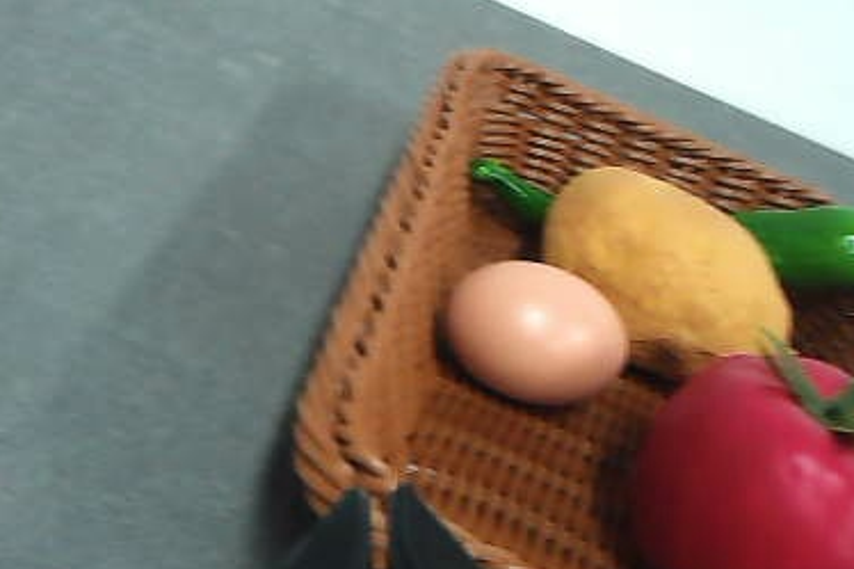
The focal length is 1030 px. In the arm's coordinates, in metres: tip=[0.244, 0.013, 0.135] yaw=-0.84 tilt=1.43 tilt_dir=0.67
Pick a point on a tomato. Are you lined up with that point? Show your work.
Tomato: at (788, 501)
Spot straight below the gripper: below the image
Offset right in the image ≈ 0.119 m
Offset up in the image ≈ 0.094 m
Image right, in the arm's axes = (cos(yaw), sin(yaw)) = (cos(-0.84), sin(-0.84)) = (0.667, -0.745)
Image up, in the arm's axes = (-sin(yaw), cos(yaw)) = (0.745, 0.667)
Move = offset right · image right + offset up · image up = 0.119 · (0.667, -0.745) + 0.094 · (0.745, 0.667) = (0.149, -0.026) m
New position = tip + move = (0.244, 0.013) + (0.149, -0.026) = (0.393, -0.013) m
Distance to move = √(0.149² + (-0.026)²) = 0.151 m
Lined up (within 0.02 m)? 0.151 ≥ 0.02, so no
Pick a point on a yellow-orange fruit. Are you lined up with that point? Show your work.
Yellow-orange fruit: at (667, 268)
Spot straight below the gripper: below the image
Offset right in the image ≈ 0.118 m
Offset up in the image ≈ 0.204 m
Image right, in the arm's axes = (cos(yaw), sin(yaw)) = (cos(-0.84), sin(-0.84)) = (0.667, -0.745)
Image up, in the arm's axes = (-sin(yaw), cos(yaw)) = (0.745, 0.667)
Move = offset right · image right + offset up · image up = 0.118 · (0.667, -0.745) + 0.204 · (0.745, 0.667) = (0.231, 0.048) m
New position = tip + move = (0.244, 0.013) + (0.231, 0.048) = (0.475, 0.061) m
Distance to move = √(0.231² + 0.048²) = 0.236 m
Lined up (within 0.02 m)? 0.236 ≥ 0.02, so no
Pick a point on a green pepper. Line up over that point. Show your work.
Green pepper: at (818, 247)
Spot straight below the gripper: below the image
Offset right in the image ≈ 0.191 m
Offset up in the image ≈ 0.252 m
Image right, in the arm's axes = (cos(yaw), sin(yaw)) = (cos(-0.84), sin(-0.84)) = (0.667, -0.745)
Image up, in the arm's axes = (-sin(yaw), cos(yaw)) = (0.745, 0.667)
Move = offset right · image right + offset up · image up = 0.191 · (0.667, -0.745) + 0.252 · (0.745, 0.667) = (0.315, 0.026) m
New position = tip + move = (0.244, 0.013) + (0.315, 0.026) = (0.559, 0.039) m
Distance to move = √(0.315² + 0.026²) = 0.316 m
Lined up before moving (within 0.02 m)? 0.316 ≥ 0.02, so no
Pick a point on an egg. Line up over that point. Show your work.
Egg: at (535, 330)
Spot straight below the gripper: below the image
Offset right in the image ≈ 0.074 m
Offset up in the image ≈ 0.169 m
Image right, in the arm's axes = (cos(yaw), sin(yaw)) = (cos(-0.84), sin(-0.84)) = (0.667, -0.745)
Image up, in the arm's axes = (-sin(yaw), cos(yaw)) = (0.745, 0.667)
Move = offset right · image right + offset up · image up = 0.074 · (0.667, -0.745) + 0.169 · (0.745, 0.667) = (0.175, 0.058) m
New position = tip + move = (0.244, 0.013) + (0.175, 0.058) = (0.419, 0.071) m
Distance to move = √(0.175² + 0.058²) = 0.184 m
Lined up before moving (within 0.02 m)? 0.184 ≥ 0.02, so no
